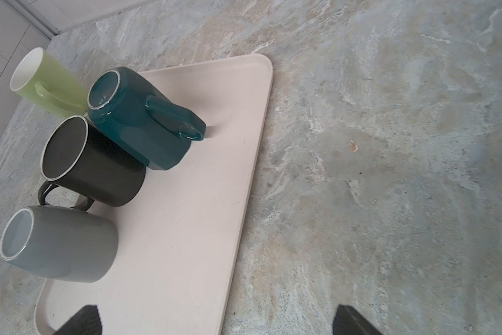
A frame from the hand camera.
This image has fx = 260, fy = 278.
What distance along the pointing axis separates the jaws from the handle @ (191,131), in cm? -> around 24.3 centimeters
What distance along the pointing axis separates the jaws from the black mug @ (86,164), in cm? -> around 20.1 centimeters
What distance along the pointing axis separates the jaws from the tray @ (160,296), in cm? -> around 13.5 centimeters
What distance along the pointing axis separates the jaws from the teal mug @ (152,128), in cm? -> around 22.3 centimeters
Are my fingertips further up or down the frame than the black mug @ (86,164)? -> down
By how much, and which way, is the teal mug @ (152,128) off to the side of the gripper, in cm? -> left by 7.6 centimeters
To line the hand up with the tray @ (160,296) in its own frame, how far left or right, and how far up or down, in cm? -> left by 6.4 centimeters, down by 15.9 centimeters
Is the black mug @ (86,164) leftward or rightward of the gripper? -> left
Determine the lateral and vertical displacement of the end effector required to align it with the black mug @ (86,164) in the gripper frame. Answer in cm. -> left by 15.0 centimeters, down by 3.8 centimeters
